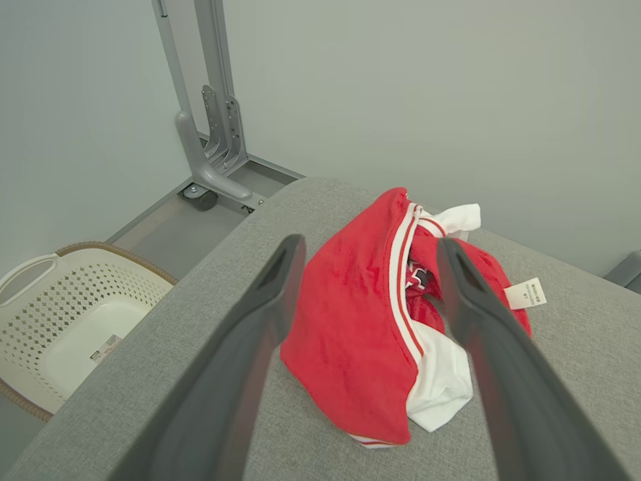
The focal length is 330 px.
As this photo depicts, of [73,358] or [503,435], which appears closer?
[503,435]

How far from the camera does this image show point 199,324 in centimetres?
30.1

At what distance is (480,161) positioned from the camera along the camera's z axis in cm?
58.0

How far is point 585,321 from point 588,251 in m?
0.41

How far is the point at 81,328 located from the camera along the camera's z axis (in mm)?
641

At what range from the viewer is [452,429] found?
0.787 feet

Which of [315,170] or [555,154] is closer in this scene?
[555,154]

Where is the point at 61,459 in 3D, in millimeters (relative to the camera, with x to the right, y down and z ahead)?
(-183, 155, 245)

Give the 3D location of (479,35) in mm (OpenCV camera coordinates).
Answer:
(237, -308, 449)

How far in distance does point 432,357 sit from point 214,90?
736mm

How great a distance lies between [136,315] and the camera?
2.168ft

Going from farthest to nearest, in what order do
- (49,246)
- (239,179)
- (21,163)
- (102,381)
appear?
1. (239,179)
2. (49,246)
3. (21,163)
4. (102,381)

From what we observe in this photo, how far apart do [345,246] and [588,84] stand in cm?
45.4

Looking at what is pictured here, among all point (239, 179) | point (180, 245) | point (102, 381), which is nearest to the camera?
point (102, 381)

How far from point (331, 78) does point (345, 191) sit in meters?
0.31

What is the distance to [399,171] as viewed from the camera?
2.225ft

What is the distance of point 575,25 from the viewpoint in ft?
1.26

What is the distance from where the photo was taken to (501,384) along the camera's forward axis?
0.06 meters

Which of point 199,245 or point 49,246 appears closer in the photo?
point 49,246

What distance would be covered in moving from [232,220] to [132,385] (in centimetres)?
57.1

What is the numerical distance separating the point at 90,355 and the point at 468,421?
25.90 inches

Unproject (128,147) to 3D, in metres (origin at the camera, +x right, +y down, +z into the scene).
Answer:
(-0.351, -0.172, 0.632)

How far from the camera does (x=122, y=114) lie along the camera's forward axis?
0.59 meters
